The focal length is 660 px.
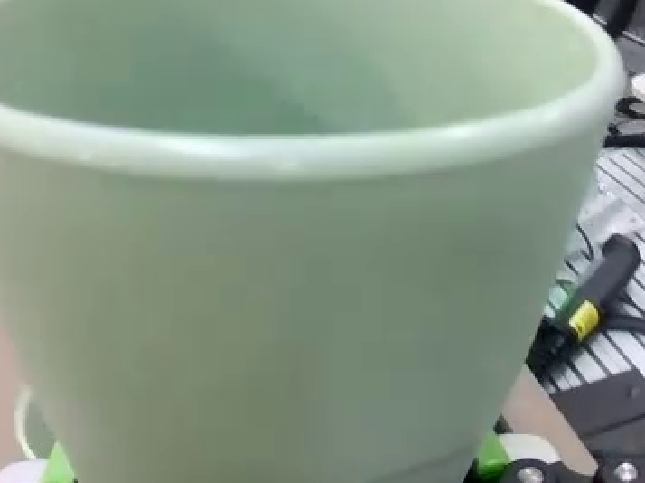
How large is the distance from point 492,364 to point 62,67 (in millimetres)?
73

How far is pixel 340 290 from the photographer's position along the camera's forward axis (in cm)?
5.3

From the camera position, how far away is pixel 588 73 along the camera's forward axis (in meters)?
0.071

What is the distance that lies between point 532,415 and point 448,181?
0.426 m

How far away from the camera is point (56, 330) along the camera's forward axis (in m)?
0.061

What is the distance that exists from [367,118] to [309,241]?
0.069 meters

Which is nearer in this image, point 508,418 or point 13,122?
point 13,122

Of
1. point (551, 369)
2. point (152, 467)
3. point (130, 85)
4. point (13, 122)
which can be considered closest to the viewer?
point (13, 122)

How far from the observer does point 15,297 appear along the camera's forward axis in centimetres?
6.1

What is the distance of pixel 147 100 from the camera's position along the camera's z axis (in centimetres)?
10.6

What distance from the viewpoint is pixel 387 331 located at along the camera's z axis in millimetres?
58

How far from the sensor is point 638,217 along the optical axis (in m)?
0.807

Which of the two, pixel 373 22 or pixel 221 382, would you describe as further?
pixel 373 22

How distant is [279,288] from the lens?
5.2 cm

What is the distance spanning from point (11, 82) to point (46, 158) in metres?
0.044

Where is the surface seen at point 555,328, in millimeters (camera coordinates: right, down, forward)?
(238, 91, 639)

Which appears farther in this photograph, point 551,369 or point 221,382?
point 551,369

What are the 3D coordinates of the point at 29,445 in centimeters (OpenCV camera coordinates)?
(-12.4, 9.1, 25.6)

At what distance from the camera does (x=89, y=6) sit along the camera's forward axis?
0.304 feet

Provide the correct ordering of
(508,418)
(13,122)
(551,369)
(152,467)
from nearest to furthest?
(13,122) < (152,467) < (508,418) < (551,369)

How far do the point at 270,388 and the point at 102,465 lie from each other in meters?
0.033

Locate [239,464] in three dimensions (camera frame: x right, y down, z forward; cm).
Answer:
(-0.9, 2.4, 6.9)

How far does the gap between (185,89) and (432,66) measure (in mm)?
43
